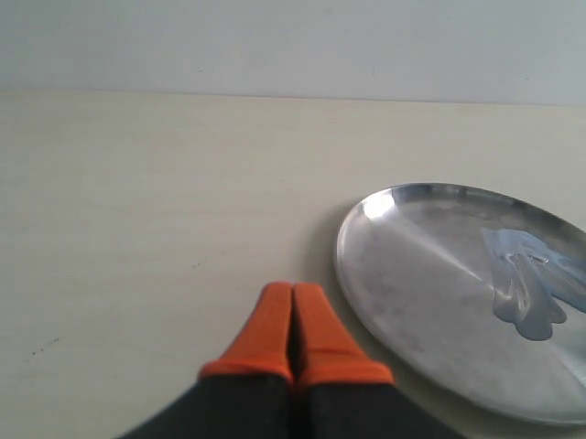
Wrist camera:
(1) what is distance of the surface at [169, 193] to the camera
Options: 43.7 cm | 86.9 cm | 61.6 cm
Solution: 43.7 cm
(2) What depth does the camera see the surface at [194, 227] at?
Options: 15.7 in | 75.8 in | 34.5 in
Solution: 15.7 in
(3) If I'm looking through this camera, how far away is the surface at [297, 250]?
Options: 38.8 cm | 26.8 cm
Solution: 38.8 cm
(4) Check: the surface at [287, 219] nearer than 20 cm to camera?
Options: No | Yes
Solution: No
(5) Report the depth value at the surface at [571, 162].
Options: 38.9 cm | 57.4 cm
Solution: 57.4 cm
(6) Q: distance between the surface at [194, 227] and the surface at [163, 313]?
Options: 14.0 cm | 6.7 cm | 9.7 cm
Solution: 9.7 cm
